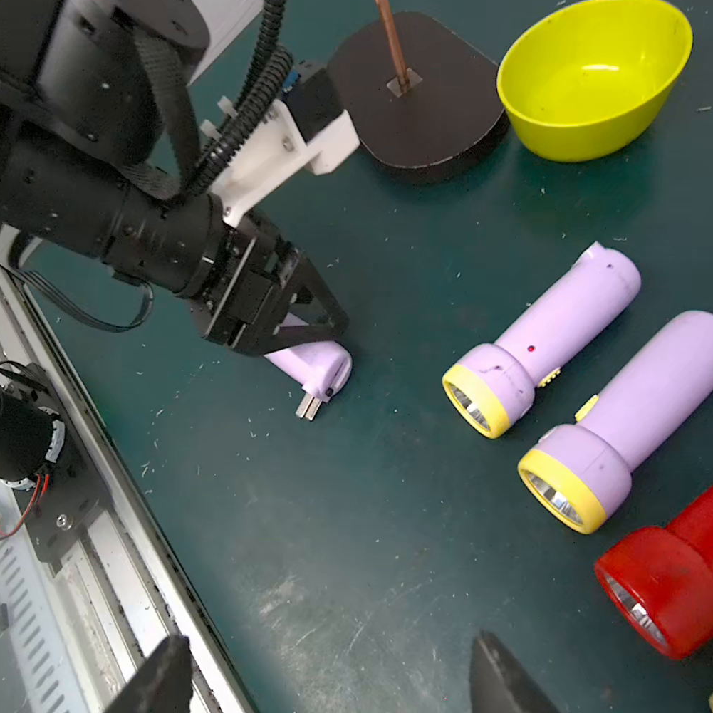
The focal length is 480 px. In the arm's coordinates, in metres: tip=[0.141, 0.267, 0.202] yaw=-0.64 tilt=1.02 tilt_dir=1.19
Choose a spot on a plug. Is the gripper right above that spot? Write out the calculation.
Plug: pixel (310, 408)
Where the gripper would land: (461, 671)
Gap right in the image ≈ -0.084 m
Gap up in the image ≈ 0.153 m
Image right, in the arm's axes = (cos(yaw), sin(yaw)) = (cos(-0.64), sin(-0.64)) = (0.802, -0.597)
Image up, in the arm's axes = (-sin(yaw), cos(yaw)) = (0.597, 0.802)
Move = gap right × image right + gap up × image up = -0.084 × (0.802, -0.597) + 0.153 × (0.597, 0.802) = (0.024, 0.173) m
New position = tip + move = (0.141, 0.267) + (0.024, 0.173) = (0.165, 0.440) m
Distance to move = √(0.024² + 0.173²) = 0.175 m
Lined up (within 0.02 m)? 0.175 ≥ 0.02, so no
